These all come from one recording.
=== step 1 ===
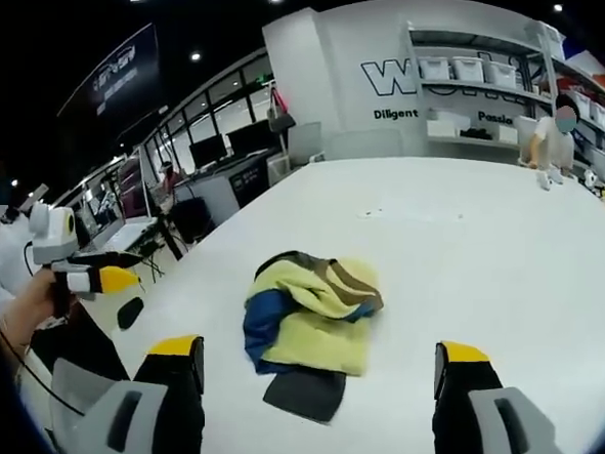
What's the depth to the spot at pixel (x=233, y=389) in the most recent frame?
Approx. 21.2 cm.
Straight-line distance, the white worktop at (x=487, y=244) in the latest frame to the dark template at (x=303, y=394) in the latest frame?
Approx. 41.0 cm.
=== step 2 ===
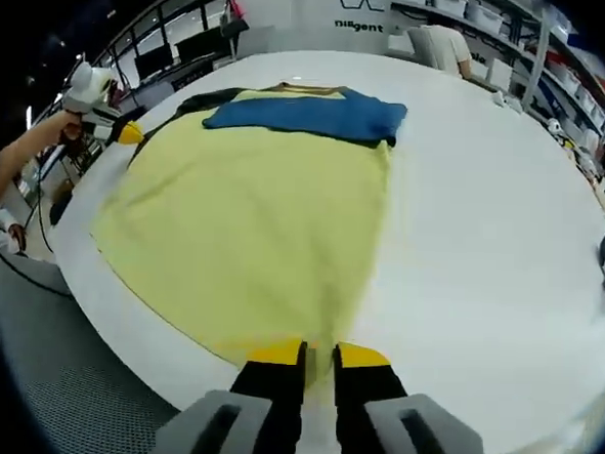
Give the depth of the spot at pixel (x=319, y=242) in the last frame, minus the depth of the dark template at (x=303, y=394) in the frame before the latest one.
-3.9 cm.
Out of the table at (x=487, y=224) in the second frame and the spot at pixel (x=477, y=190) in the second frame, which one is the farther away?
The spot at pixel (x=477, y=190) in the second frame.
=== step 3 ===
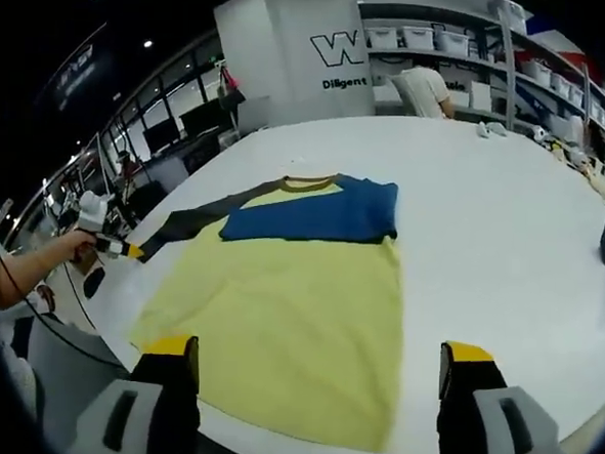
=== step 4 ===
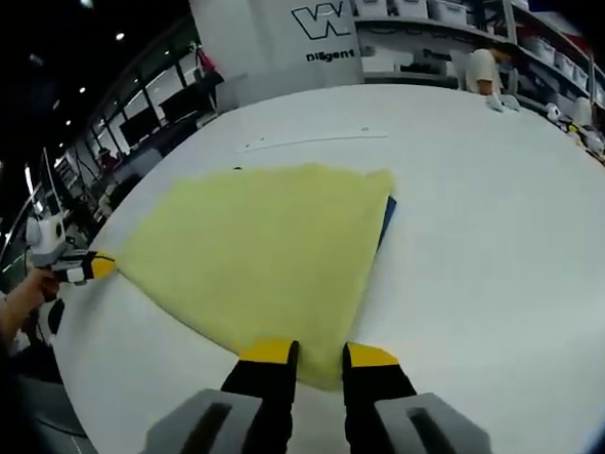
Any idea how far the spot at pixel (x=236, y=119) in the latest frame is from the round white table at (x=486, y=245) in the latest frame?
Approx. 80.3 cm.
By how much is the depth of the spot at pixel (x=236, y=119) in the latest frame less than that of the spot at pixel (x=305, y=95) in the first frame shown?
154.9 cm.
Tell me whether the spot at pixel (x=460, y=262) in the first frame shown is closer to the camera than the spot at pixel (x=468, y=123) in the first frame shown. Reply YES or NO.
YES.
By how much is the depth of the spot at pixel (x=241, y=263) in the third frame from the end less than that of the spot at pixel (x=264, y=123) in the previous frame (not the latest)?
202.0 cm.
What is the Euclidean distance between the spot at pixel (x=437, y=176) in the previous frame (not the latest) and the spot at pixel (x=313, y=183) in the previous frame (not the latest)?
Approx. 26.2 cm.
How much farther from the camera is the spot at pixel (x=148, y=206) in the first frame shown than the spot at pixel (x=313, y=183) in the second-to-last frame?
11.4 cm.
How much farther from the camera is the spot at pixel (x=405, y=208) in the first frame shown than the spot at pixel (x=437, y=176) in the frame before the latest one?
11.9 cm.
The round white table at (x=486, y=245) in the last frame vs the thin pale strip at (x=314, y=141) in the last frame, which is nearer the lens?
The round white table.
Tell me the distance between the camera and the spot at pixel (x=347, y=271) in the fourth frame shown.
Approx. 13.9 cm.
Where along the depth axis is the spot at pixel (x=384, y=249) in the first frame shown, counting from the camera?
Approx. 38.5 cm.
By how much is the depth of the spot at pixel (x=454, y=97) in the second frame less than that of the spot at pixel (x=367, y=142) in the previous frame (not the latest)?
22.7 cm.
